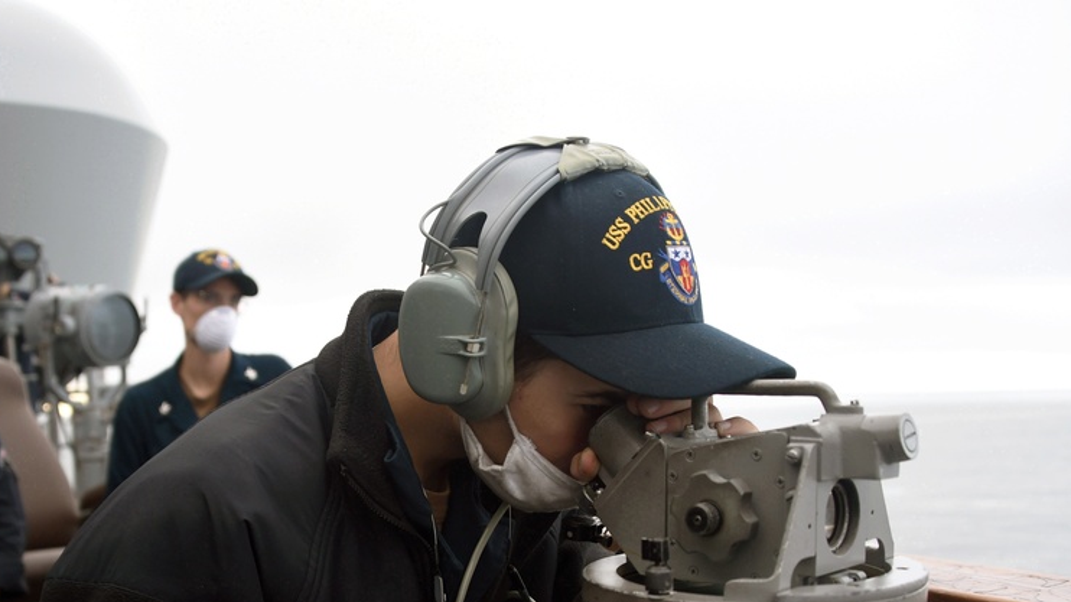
**Whats the length of the ear cup of headset seen at 459,337
Don't use digits.**
One hundred eleven millimetres.

**Could a parallel gripper set to 34 millimetres close around the ear cup of headset seen at 459,337? Write 1 for yes and 0 for no.**
0

